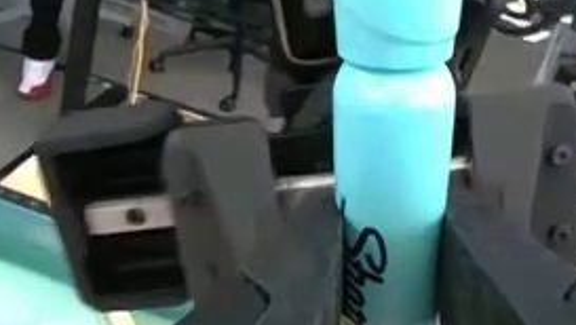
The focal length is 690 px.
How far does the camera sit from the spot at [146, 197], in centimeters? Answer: 21.2 centimeters, roughly.
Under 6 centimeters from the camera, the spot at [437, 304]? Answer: Nope
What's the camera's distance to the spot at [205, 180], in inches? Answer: 7.2 inches or so.
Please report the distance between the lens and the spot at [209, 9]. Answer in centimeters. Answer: Close to 315.6 centimeters.
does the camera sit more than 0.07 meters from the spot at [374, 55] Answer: Yep
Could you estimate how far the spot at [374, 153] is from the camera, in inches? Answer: 3.5 inches or so.
